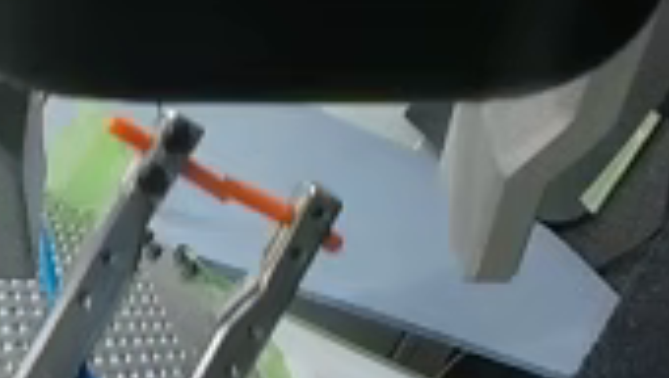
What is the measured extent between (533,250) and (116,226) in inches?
44.78

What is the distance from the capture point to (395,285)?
1000 mm

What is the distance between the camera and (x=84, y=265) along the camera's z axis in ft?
0.566

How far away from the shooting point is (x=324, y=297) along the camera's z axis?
90.9cm

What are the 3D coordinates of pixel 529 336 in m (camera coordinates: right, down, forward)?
(0.160, 0.123, 1.032)

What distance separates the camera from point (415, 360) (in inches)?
38.47

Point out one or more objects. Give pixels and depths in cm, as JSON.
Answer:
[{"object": "two-pronged metal clip", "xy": [226, 360], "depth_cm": 18.0}]

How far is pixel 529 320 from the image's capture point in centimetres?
106.6

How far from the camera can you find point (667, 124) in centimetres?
135.3

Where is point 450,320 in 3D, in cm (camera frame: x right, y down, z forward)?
(9.1, 10.6, 98.0)

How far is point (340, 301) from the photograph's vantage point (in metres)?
0.915

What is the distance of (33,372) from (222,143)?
0.964 meters

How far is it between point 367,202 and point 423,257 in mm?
100

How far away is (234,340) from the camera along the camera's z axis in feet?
0.590
